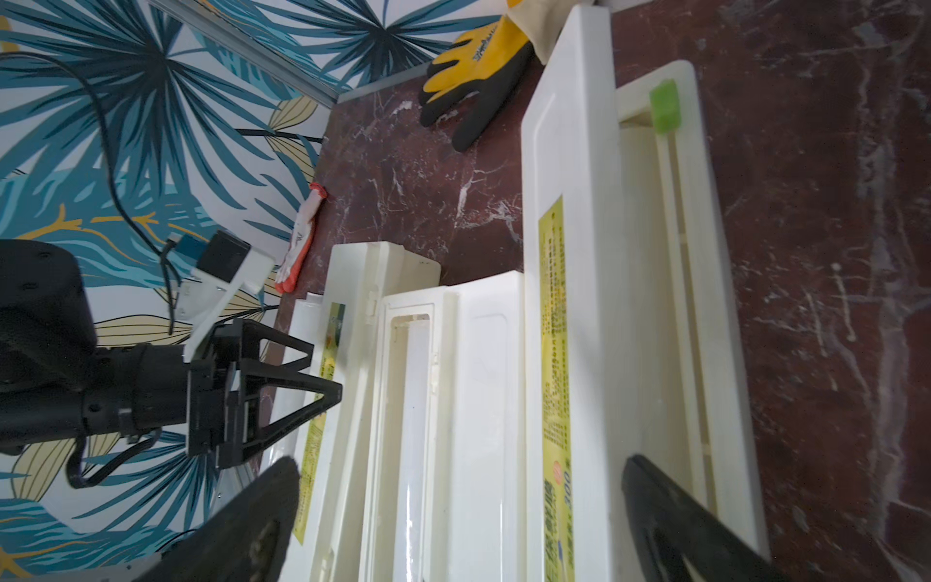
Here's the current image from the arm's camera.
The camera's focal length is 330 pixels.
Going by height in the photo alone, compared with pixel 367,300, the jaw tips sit lower.
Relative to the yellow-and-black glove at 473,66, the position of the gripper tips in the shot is lower.
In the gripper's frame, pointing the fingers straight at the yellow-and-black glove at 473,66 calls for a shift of 0.5 in right and 5.0 in up.
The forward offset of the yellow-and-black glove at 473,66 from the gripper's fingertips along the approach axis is 13.6 in.
